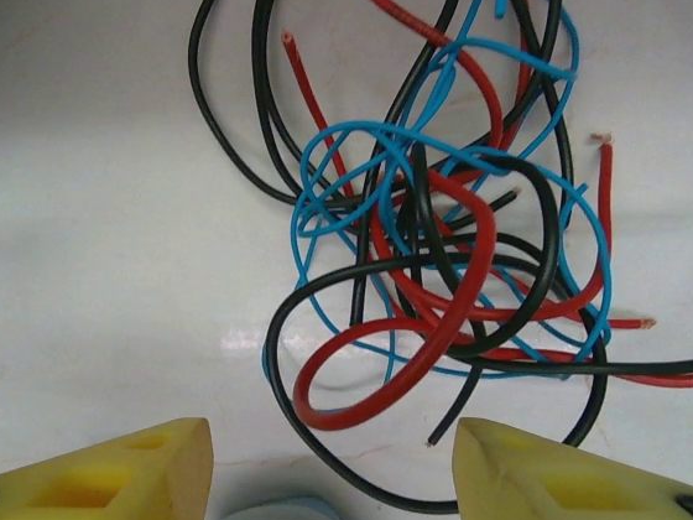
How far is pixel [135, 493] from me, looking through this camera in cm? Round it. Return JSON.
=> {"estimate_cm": 6}
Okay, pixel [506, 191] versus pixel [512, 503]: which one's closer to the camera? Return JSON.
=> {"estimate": "pixel [512, 503]"}
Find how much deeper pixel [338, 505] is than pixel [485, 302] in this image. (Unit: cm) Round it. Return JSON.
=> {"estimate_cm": 4}
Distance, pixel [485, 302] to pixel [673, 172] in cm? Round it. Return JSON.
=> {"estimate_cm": 7}
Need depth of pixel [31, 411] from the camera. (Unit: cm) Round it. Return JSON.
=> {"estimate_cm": 23}
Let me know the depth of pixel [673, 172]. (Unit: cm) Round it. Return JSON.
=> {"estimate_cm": 15}
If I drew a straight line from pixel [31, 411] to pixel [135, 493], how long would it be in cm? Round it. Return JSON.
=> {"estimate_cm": 22}
